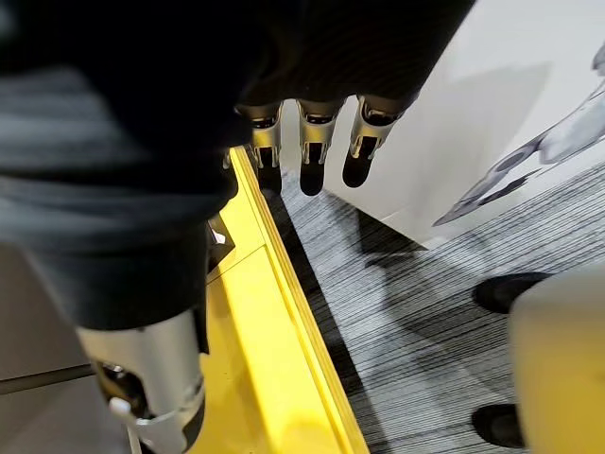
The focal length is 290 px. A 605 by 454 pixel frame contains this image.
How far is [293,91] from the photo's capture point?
0.066 meters

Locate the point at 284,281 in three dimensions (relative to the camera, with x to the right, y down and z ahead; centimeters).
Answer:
(-1.7, 7.5, 50.4)

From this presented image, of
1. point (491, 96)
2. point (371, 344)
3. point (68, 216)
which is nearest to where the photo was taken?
point (68, 216)

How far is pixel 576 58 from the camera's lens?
0.505 feet

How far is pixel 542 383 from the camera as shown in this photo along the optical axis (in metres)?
0.132

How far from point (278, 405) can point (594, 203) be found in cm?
58.5

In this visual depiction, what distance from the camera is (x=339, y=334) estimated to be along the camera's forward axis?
0.649 m

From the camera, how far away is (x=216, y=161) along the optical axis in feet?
0.174

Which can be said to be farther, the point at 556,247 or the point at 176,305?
the point at 556,247

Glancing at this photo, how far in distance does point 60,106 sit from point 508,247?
1.981 feet

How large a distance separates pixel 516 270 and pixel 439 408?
0.278 metres

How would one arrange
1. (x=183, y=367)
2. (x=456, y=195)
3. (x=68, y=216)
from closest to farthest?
1. (x=68, y=216)
2. (x=183, y=367)
3. (x=456, y=195)

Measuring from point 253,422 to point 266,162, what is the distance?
484 millimetres

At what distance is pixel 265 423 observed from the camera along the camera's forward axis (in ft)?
1.534

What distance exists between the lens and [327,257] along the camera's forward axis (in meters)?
0.685

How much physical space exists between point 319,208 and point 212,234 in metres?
0.286

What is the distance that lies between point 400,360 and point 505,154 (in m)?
0.443

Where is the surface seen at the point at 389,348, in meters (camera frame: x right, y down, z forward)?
(0.196, 0.223, 0.581)

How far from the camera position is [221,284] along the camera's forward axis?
0.553 m

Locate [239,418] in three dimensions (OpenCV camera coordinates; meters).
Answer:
(-0.092, 0.308, 0.491)

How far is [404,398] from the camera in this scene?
1.815ft

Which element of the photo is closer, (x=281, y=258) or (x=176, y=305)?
(x=176, y=305)

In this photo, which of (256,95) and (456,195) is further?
(456,195)
